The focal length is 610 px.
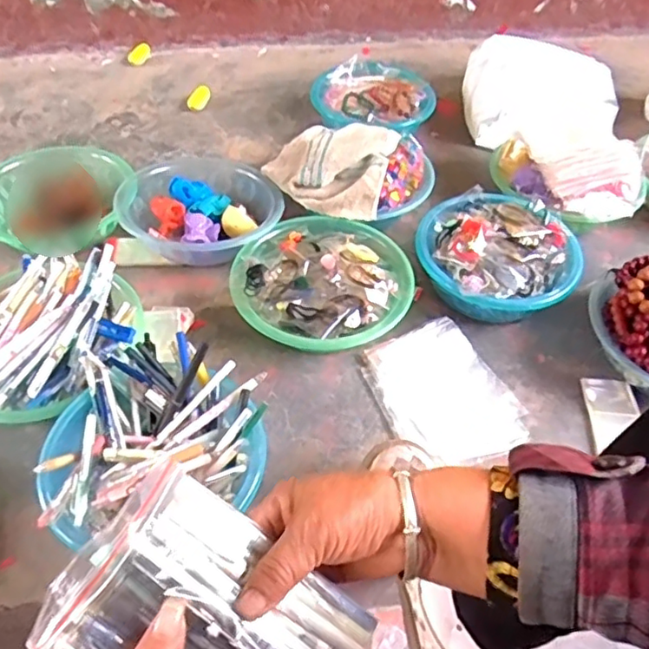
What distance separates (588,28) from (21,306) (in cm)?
149.5

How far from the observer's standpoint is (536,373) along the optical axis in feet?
2.650

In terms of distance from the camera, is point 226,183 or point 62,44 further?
point 62,44

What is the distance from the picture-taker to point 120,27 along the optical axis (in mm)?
1365

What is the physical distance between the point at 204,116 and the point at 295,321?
0.651 meters

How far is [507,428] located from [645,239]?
1.579 ft

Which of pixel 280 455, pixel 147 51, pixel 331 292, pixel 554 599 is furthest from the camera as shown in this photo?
pixel 147 51

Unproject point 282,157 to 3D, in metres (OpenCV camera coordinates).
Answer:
(-0.067, -0.266, 0.971)

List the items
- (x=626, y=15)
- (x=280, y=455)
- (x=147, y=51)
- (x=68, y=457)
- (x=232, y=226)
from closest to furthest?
(x=68, y=457) < (x=280, y=455) < (x=232, y=226) < (x=147, y=51) < (x=626, y=15)

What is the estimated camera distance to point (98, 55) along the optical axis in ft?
4.558

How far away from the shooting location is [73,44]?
1.382m

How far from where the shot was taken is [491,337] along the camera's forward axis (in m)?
0.834

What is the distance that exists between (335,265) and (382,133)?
0.980 feet

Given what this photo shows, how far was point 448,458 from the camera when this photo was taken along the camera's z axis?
2.334ft

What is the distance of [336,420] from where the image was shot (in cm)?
75.1

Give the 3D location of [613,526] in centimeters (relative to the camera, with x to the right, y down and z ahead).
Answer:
(14.9, 10.4, 31.4)

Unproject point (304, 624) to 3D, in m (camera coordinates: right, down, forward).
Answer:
(-0.011, 0.167, 0.340)

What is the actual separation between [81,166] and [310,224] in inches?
15.70

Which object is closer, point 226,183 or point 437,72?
point 226,183

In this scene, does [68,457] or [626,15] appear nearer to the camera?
[68,457]

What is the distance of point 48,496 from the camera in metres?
0.599

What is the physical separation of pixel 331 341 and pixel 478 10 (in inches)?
44.71

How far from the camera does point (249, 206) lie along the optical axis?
3.174ft
